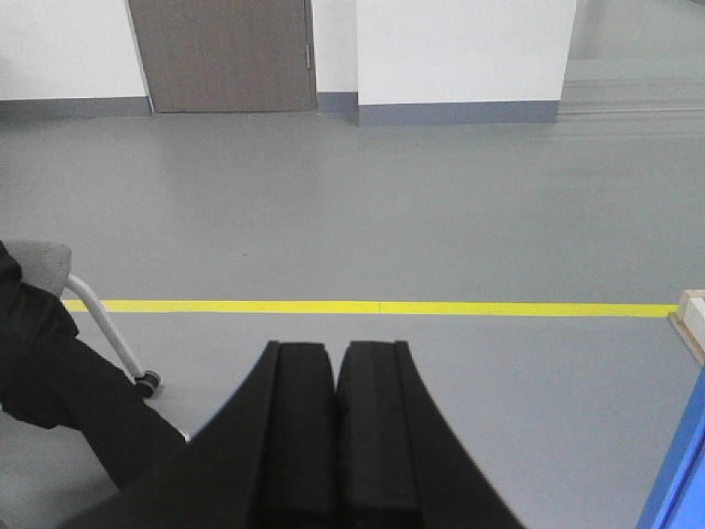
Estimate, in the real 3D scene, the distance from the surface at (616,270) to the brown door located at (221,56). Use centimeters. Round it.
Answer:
That's roughly 217 centimetres.
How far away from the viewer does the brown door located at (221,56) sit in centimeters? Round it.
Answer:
I'd say 288 centimetres.
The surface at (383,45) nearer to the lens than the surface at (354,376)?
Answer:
Nope.
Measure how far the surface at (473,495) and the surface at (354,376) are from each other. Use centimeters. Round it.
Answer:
I'd say 3 centimetres.
